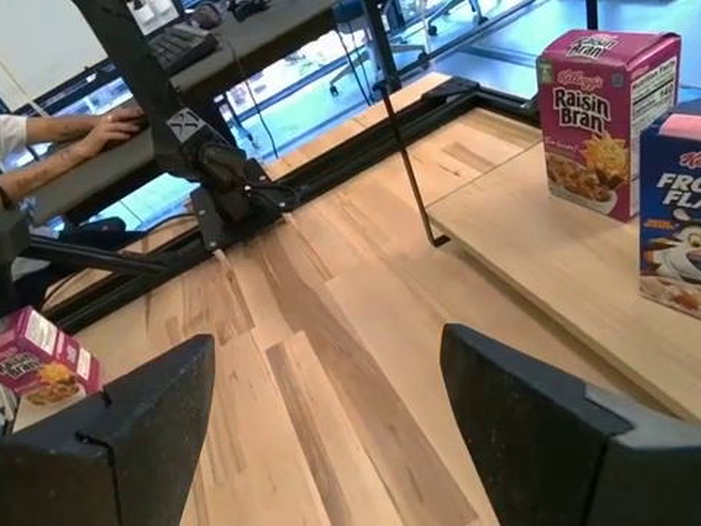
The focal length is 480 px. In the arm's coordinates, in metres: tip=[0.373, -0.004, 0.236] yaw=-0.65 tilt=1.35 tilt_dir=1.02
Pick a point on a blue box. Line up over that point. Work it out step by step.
Blue box: at (690, 143)
Where the gripper would land: below the picture
Offset right in the picture ≈ 0.165 m
Offset up in the picture ≈ 0.134 m
Picture right, in the arm's axes = (cos(yaw), sin(yaw)) = (cos(-0.65), sin(-0.65)) = (0.796, -0.605)
Picture up, in the arm's axes = (-sin(yaw), cos(yaw)) = (0.605, 0.796)
Move = offset right × picture right + offset up × picture up = 0.165 × (0.796, -0.605) + 0.134 × (0.605, 0.796) = (0.212, 0.007) m
New position = tip + move = (0.373, -0.004) + (0.212, 0.007) = (0.585, 0.003) m
Distance to move = √(0.212² + 0.007²) = 0.212 m
Lined up before moving (within 0.02 m)? 0.212 ≥ 0.02, so no
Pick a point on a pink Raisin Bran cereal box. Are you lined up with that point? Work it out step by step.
Pink Raisin Bran cereal box: at (609, 72)
Where the gripper would land: below the picture
Offset right in the picture ≈ 0.183 m
Offset up in the picture ≈ 0.235 m
Picture right, in the arm's axes = (cos(yaw), sin(yaw)) = (cos(-0.65), sin(-0.65)) = (0.796, -0.605)
Picture up, in the arm's axes = (-sin(yaw), cos(yaw)) = (0.605, 0.796)
Move = offset right × picture right + offset up × picture up = 0.183 × (0.796, -0.605) + 0.235 × (0.605, 0.796) = (0.288, 0.076) m
New position = tip + move = (0.373, -0.004) + (0.288, 0.076) = (0.661, 0.072) m
Distance to move = √(0.288² + 0.076²) = 0.298 m
Lined up (within 0.02 m)? 0.298 ≥ 0.02, so no
